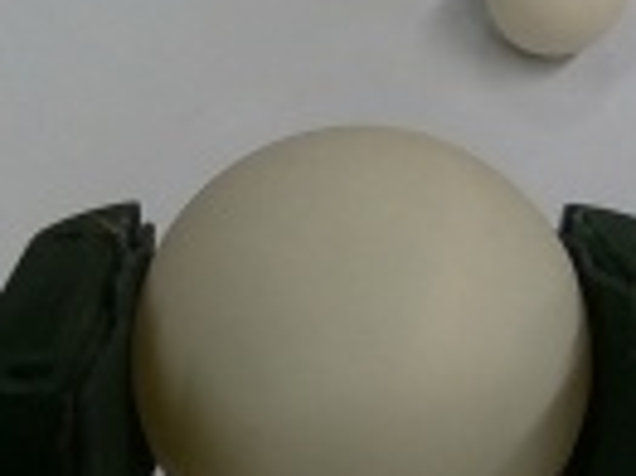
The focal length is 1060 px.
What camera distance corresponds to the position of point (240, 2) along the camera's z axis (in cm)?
32.6

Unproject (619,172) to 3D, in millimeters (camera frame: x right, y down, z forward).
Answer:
(83, -18, 300)

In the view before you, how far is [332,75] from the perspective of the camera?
31.2cm

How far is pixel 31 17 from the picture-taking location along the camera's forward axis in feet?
1.047

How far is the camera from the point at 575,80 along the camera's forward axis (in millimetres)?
316

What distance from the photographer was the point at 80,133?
11.74 inches

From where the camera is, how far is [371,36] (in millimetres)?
321

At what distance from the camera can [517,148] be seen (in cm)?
30.2

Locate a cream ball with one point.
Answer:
[366,347]

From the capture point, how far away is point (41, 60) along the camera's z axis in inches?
12.23
